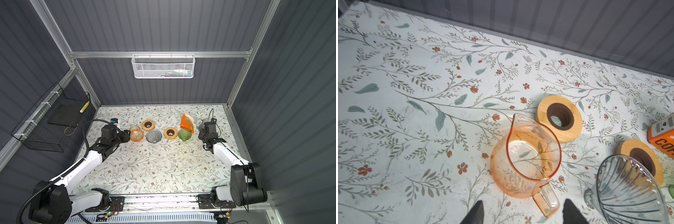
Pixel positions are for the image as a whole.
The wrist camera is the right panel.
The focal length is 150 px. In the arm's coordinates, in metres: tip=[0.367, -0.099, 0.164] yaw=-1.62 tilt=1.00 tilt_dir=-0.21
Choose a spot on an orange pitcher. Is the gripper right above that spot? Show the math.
Orange pitcher: pixel (526, 159)
Spot straight below the gripper: (498, 211)
Error right in the picture ≈ 0.044 m
Error up in the picture ≈ 0.079 m
Picture right, in the arm's axes = (cos(yaw), sin(yaw)) = (cos(-1.62), sin(-1.62)) = (-0.049, -0.999)
Picture up, in the arm's axes = (-sin(yaw), cos(yaw)) = (0.999, -0.049)
Move = error right × picture right + error up × picture up = 0.044 × (-0.049, -0.999) + 0.079 × (0.999, -0.049) = (0.077, -0.048) m
Goal = tip + move = (0.367, -0.099) + (0.077, -0.048) = (0.444, -0.147) m
Distance to move = √(0.077² + (-0.048)²) = 0.091 m
Lined up (within 0.02 m)? 0.091 ≥ 0.02, so no
